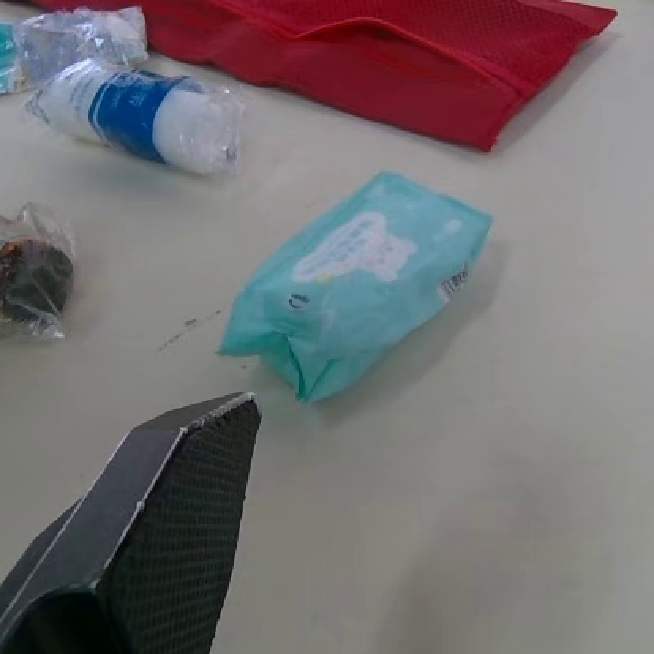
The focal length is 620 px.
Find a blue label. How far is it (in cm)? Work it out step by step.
Position in the image: (125, 103)
Edge pixels: (124, 148), (144, 71)
Apparent size = √((144 - 124)² + (148 - 71)²) = 80 px
Real size ≈ 3.3 cm
Depth = focal length · real size / apparent size = 620 · 3.3 / 80 = 25.6 cm
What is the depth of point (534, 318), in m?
0.208
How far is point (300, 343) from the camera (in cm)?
16.7
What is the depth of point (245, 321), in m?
0.172
